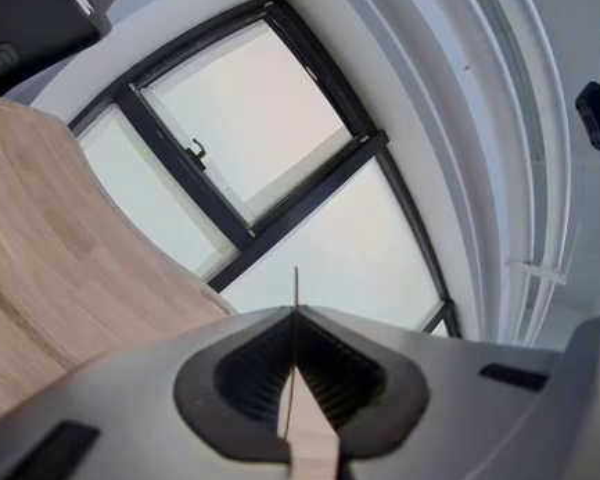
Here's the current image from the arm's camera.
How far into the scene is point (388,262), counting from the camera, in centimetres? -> ~133.0 cm.
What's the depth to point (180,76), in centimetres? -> ~62.3 cm.
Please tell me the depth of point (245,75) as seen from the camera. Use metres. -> ~0.718 m.
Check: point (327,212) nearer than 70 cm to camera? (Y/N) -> N.
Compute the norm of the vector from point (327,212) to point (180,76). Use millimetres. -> ~933 mm.
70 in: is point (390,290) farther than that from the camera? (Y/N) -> N.
